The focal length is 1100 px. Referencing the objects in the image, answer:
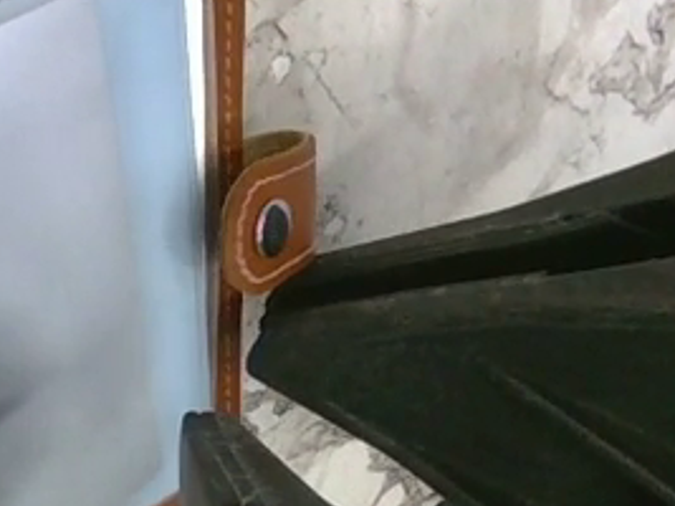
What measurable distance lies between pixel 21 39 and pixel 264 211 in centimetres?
5.7

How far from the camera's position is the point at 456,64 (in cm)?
27.6

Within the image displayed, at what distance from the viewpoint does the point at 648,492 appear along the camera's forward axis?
0.18 meters

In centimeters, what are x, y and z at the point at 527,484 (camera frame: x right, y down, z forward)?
(2.9, 3.8, 18.9)

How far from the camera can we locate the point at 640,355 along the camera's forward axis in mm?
174

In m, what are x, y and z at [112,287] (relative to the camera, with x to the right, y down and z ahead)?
(-0.035, 0.005, 0.169)

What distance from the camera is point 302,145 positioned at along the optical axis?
19.0cm

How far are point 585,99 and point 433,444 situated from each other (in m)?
0.19

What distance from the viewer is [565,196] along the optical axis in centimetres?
20.0

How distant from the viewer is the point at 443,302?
179 mm

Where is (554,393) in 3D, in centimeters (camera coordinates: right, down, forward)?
(3.2, 2.2, 18.1)

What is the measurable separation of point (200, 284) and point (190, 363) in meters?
0.01

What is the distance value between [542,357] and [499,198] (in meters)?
0.14

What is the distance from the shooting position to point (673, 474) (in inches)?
7.21

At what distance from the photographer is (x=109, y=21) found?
0.15m

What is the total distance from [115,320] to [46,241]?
23 millimetres

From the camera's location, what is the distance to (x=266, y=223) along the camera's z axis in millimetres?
187
